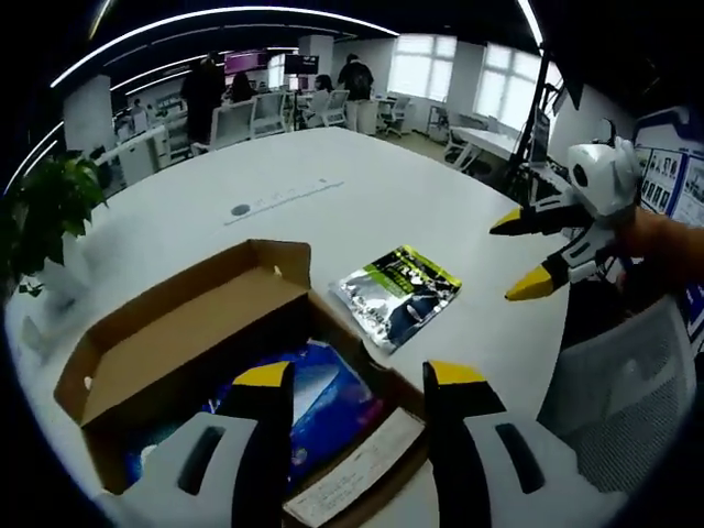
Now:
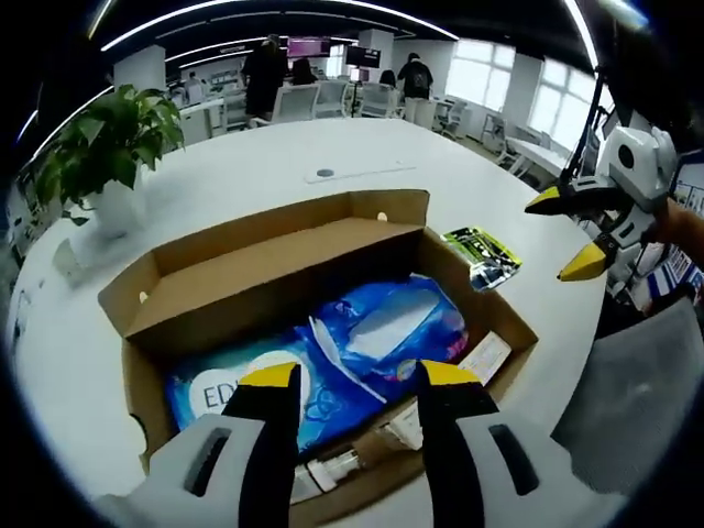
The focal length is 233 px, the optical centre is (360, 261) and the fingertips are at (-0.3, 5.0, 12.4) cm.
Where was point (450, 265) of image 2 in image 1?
[345, 334]
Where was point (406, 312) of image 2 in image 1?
[301, 390]
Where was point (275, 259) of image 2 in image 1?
[186, 334]
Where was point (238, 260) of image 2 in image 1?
[163, 331]
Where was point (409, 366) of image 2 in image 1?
[302, 452]
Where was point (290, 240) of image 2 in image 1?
[205, 303]
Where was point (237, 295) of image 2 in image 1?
[157, 381]
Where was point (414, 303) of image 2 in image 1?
[309, 378]
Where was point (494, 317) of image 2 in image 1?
[401, 392]
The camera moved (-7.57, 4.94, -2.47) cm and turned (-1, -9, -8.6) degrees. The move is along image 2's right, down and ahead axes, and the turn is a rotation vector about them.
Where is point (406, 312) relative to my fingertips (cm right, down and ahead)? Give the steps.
Same point in image 1: (301, 390)
Lens distortion: too large to triangulate
Depth by eye ≈ 18.6 cm
Right of the camera ≈ 3.8 cm
Down from the camera ≈ 4.2 cm
Offset = (right, down, depth) - fingertips = (3.8, 4.2, 18.6) - (-0.3, 5.0, 12.4) = (4.1, -0.8, 6.2) cm
Between the fingers? no
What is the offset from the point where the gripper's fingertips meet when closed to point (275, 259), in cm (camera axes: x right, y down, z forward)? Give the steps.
Same point in image 1: (186, 334)
Lens distortion: too large to triangulate
Depth by eye ≈ 20.8 cm
Right of the camera ≈ -7.9 cm
Down from the camera ≈ -0.3 cm
Offset = (right, down, depth) - fingertips = (-7.9, -0.3, 20.8) - (-0.3, 5.0, 12.4) = (-7.6, -5.3, 8.4) cm
Between the fingers? no
